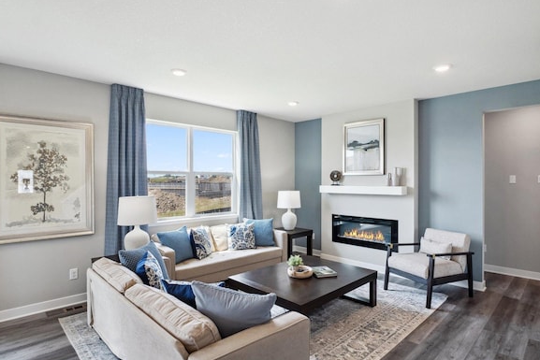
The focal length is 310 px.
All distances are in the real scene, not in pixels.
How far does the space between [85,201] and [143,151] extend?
877 mm

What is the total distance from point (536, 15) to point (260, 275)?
3.14 m

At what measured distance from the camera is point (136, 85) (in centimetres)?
381

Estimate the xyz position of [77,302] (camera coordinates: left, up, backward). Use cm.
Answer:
(215, -137, -353)

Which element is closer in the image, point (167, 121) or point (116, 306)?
point (116, 306)

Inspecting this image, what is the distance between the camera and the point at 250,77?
3454 mm

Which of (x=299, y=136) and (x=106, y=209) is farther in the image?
(x=299, y=136)

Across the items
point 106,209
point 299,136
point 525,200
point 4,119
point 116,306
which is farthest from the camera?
point 299,136

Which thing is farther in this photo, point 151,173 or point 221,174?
point 221,174

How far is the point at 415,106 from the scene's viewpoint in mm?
4379

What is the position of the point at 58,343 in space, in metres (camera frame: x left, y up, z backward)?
(1.80, -1.40, -2.70)

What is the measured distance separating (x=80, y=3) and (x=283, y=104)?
3.03 m

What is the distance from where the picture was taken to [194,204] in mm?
4686

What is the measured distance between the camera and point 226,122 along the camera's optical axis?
5.05m

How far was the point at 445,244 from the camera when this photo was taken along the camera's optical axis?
3751 millimetres

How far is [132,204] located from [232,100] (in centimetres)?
207

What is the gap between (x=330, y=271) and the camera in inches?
129

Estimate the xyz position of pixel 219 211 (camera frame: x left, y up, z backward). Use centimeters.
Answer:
(81, -51, -501)

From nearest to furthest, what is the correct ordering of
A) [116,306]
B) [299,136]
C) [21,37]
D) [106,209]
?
[116,306] → [21,37] → [106,209] → [299,136]

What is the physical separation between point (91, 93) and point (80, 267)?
2007 mm

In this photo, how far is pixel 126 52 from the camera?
111 inches

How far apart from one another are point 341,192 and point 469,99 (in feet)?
7.18

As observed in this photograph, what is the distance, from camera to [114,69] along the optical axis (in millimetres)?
3255
